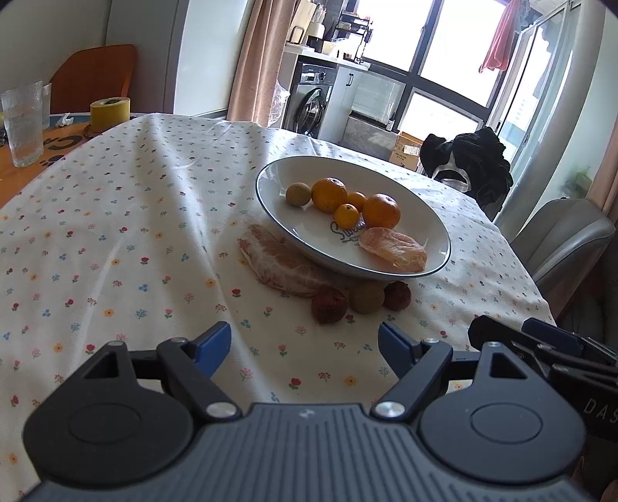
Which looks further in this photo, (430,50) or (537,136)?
(430,50)

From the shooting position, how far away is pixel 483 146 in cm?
101.7

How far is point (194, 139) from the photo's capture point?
404mm

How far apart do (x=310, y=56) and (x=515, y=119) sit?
4.977ft

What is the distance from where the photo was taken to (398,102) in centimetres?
243.8

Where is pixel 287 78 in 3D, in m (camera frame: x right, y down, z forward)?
(-0.105, -1.012, 1.395)

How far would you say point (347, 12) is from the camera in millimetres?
2009

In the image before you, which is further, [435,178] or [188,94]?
[435,178]

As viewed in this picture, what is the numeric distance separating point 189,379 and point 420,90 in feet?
9.645

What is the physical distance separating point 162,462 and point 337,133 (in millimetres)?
2838

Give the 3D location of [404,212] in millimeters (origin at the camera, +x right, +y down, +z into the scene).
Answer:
(118, -54, 329)

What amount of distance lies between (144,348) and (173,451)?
0.134 m

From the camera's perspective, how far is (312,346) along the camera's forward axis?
188 millimetres

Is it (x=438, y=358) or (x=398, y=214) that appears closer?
(x=438, y=358)

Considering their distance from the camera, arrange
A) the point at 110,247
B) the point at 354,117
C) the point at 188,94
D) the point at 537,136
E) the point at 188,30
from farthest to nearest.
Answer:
the point at 354,117
the point at 537,136
the point at 188,94
the point at 188,30
the point at 110,247

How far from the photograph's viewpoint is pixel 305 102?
1667 mm

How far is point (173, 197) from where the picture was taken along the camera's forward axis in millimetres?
254

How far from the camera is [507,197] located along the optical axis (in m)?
1.106

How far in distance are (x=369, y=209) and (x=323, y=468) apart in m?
0.273

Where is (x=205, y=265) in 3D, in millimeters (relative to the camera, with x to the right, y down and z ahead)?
(-75, 6, 205)

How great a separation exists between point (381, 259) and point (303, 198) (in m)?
0.102

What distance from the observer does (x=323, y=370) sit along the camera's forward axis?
0.176m

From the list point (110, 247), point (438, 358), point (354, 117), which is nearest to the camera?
point (438, 358)
